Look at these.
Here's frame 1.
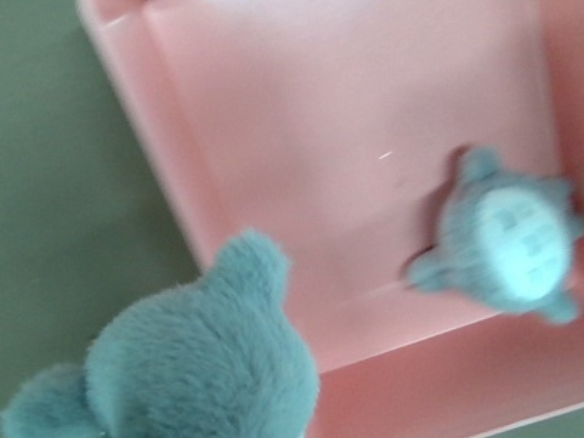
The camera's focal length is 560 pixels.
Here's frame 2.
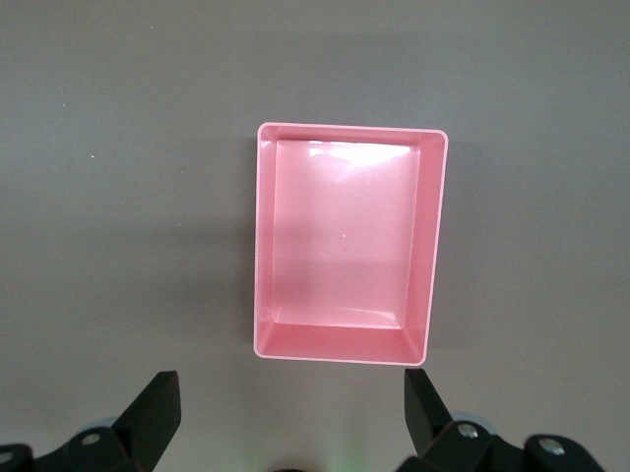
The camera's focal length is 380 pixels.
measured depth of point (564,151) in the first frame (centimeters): 38.0
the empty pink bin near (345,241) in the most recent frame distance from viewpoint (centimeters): 60.2
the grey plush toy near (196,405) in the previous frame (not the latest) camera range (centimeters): 11.5
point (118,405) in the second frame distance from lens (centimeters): 67.1
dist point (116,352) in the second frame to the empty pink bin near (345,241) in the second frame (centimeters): 43.7
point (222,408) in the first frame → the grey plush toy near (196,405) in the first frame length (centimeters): 0.6
